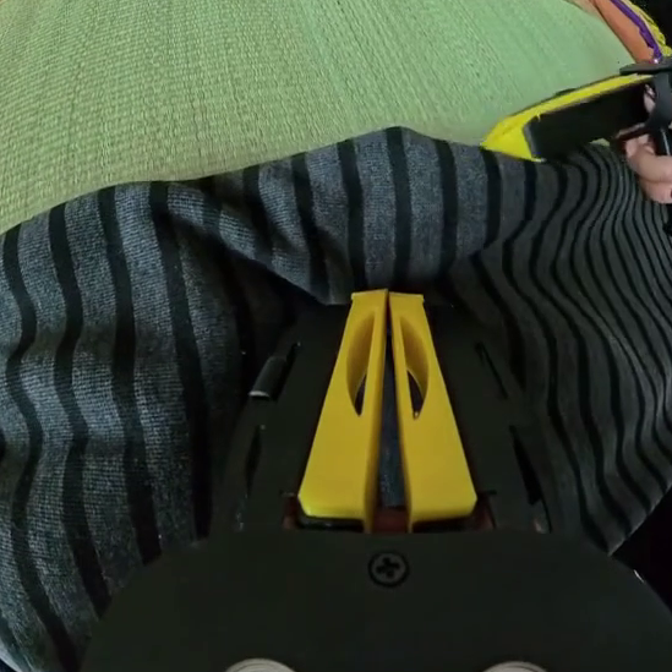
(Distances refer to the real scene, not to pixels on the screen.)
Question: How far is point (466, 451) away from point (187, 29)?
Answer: They're about 33.7 cm apart.

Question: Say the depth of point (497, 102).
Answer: About 25.5 cm from the camera.

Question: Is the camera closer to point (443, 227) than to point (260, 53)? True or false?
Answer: True

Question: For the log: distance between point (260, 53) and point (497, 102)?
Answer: Somewhere around 22.0 cm.

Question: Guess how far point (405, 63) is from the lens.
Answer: Around 23.5 cm.

